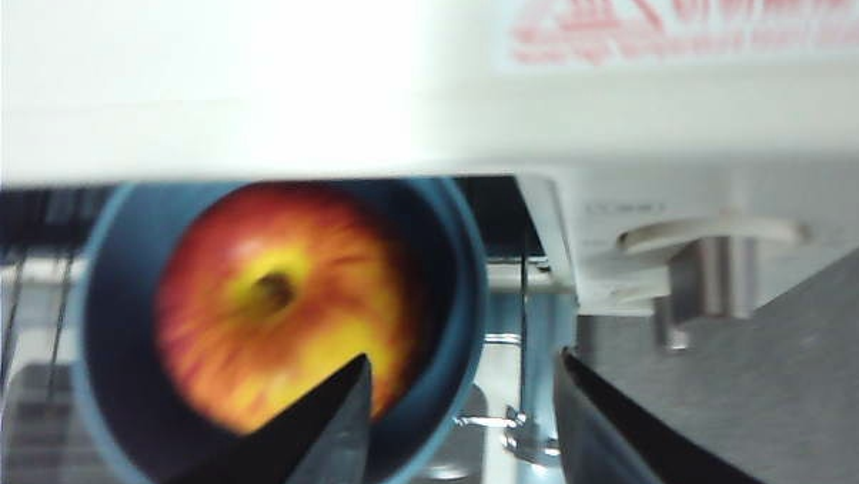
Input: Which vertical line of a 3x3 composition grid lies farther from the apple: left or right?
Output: Right.
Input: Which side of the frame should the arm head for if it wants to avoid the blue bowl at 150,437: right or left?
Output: Right.
